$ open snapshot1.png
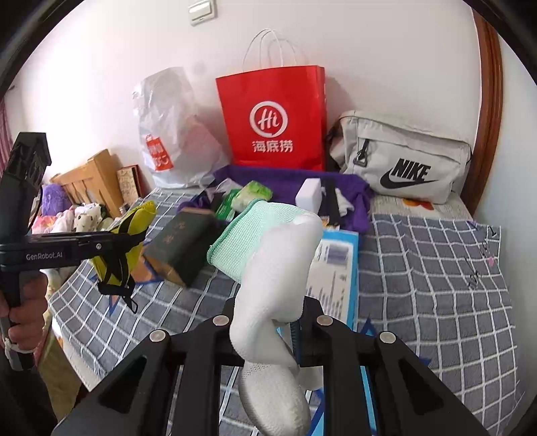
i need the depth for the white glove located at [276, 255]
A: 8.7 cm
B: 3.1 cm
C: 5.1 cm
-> A
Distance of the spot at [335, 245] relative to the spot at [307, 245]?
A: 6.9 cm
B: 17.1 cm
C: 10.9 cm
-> B
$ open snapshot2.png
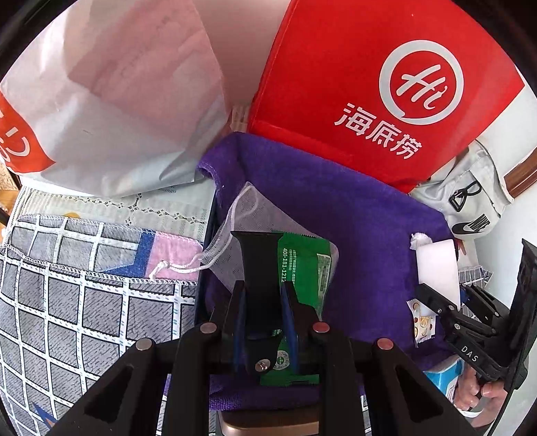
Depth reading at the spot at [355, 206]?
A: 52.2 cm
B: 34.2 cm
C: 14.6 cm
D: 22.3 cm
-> D
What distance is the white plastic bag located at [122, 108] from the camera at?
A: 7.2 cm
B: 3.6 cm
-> A
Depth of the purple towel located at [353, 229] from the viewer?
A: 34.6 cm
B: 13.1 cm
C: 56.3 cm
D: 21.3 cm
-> D
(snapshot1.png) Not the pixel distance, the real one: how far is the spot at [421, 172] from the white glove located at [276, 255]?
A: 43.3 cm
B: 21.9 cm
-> A
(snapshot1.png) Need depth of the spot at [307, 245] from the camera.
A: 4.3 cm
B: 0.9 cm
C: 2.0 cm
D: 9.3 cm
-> D
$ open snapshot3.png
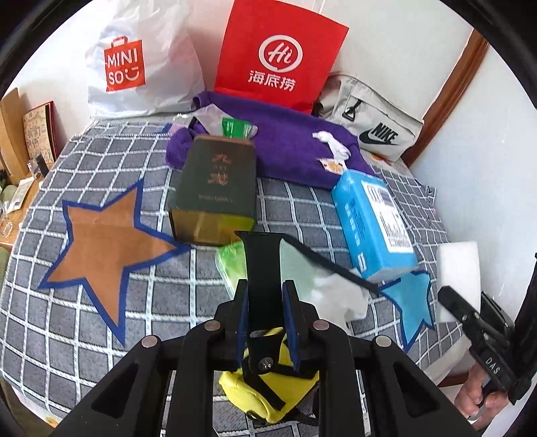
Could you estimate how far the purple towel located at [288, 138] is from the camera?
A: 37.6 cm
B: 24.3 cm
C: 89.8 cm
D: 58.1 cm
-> A
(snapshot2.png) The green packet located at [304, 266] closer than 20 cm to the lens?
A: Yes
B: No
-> A
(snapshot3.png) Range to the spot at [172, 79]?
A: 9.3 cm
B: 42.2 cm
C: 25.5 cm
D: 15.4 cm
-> C
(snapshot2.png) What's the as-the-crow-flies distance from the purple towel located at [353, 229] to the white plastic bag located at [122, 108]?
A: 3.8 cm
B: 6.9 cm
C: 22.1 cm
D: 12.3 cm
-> C
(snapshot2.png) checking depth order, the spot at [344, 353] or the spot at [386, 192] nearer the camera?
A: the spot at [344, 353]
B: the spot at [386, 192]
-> A
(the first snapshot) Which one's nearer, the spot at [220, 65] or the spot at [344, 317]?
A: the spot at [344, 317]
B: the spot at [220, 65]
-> A
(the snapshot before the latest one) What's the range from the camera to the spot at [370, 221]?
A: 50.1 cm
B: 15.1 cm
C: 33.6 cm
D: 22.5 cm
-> D
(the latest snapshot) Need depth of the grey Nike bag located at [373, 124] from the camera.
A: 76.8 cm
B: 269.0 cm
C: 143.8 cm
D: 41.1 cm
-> D
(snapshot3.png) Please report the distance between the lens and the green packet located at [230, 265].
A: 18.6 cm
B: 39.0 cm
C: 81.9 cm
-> A
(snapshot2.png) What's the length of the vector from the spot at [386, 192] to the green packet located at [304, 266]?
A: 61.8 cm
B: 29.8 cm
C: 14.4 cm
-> C
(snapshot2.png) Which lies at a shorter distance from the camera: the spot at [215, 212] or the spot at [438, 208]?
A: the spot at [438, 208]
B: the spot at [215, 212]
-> B
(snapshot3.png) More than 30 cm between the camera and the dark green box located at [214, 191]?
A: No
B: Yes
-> A
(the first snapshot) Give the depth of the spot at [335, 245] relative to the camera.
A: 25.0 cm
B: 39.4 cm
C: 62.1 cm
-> A
